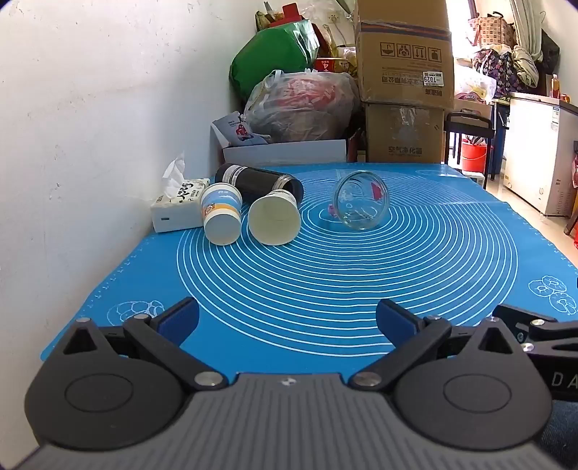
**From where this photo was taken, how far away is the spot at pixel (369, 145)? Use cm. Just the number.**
75.6

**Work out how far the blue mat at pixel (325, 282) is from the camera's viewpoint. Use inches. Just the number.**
11.1

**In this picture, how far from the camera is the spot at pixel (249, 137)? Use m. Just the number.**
0.714

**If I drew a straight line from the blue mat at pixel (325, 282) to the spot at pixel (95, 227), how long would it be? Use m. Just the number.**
0.333

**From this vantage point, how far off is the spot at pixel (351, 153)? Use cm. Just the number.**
73.8

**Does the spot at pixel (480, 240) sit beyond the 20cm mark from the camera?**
yes

